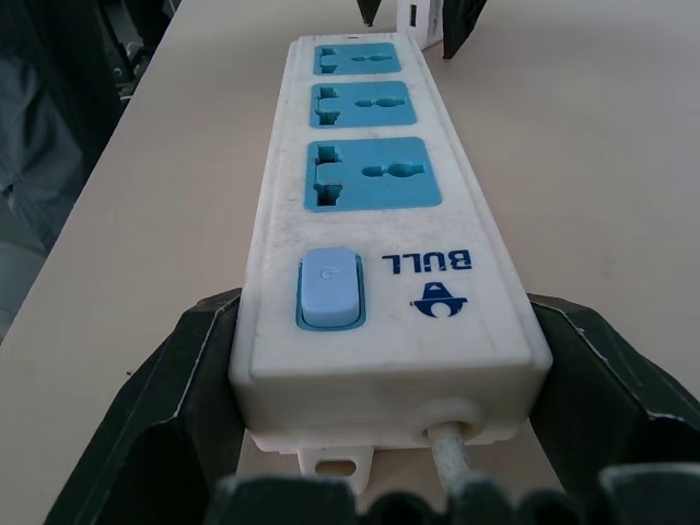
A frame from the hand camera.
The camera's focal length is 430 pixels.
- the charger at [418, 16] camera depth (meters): 0.26
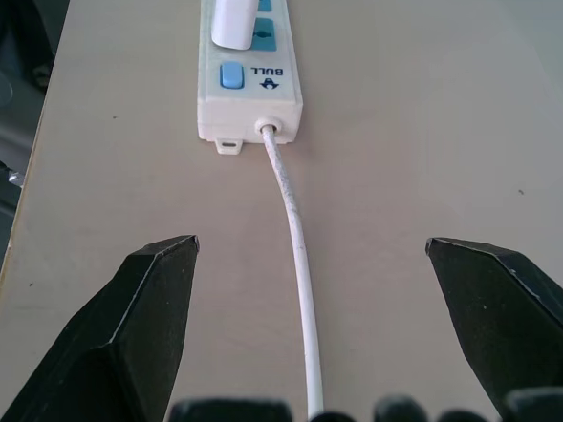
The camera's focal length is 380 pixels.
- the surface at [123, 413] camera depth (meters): 0.07
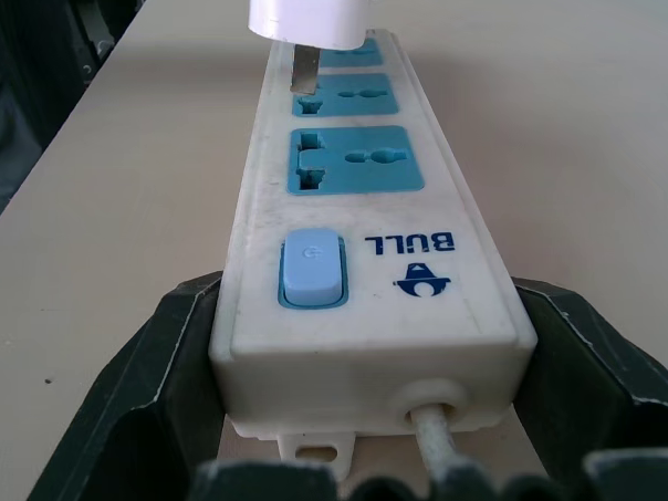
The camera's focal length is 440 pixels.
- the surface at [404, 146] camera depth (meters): 0.11
